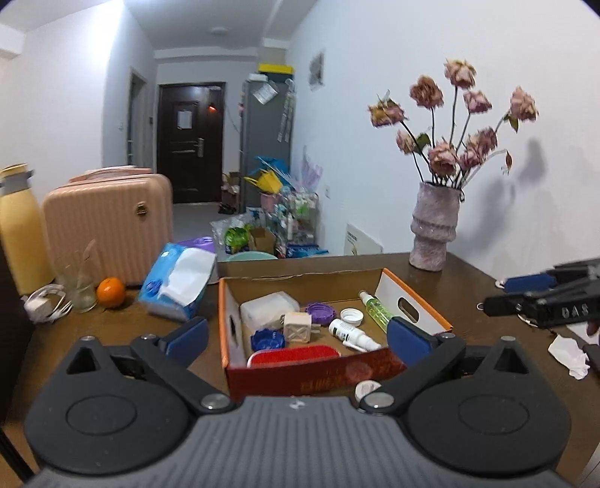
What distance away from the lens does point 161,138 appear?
4033mm

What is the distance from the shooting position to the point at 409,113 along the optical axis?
1069mm

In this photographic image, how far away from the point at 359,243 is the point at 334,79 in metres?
1.227

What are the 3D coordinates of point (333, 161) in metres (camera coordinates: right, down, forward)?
(0.247, -0.634, 1.923)

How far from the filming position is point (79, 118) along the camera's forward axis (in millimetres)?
1830

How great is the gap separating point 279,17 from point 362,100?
6.530 feet

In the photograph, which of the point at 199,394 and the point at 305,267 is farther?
the point at 305,267

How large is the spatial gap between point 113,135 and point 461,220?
310.6cm

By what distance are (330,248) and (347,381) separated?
171.4cm

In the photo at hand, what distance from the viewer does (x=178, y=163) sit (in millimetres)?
4272

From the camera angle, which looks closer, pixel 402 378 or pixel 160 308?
pixel 402 378

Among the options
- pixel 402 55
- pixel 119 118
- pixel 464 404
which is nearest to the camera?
pixel 464 404

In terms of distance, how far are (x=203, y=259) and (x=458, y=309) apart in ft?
1.781

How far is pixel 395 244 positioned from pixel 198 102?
423.4 cm

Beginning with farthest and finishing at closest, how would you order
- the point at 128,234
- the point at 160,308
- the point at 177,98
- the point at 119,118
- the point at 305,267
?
the point at 177,98 > the point at 119,118 > the point at 305,267 > the point at 128,234 > the point at 160,308

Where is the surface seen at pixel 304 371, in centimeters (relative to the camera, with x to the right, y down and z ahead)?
(0.6, 14.1, 30.7)

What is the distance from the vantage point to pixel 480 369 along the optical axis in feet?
0.214

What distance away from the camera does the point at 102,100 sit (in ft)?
6.089

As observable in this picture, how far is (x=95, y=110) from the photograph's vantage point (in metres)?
1.868

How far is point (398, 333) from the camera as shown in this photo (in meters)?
0.122

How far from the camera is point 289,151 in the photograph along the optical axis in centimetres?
303.2

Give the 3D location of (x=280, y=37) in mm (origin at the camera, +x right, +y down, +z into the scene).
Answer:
(-249, -2798, 2899)

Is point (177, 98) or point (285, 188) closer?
point (285, 188)
